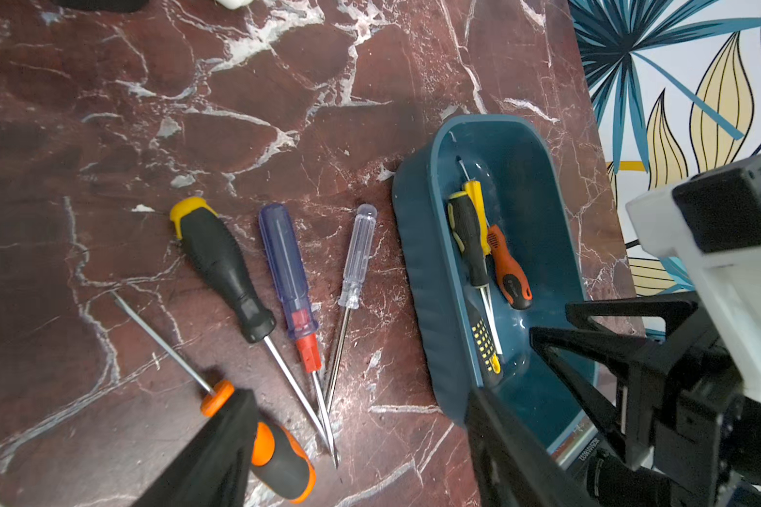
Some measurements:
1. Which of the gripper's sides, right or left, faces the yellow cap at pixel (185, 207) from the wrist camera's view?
left
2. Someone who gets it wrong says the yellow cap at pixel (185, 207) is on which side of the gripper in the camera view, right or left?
right
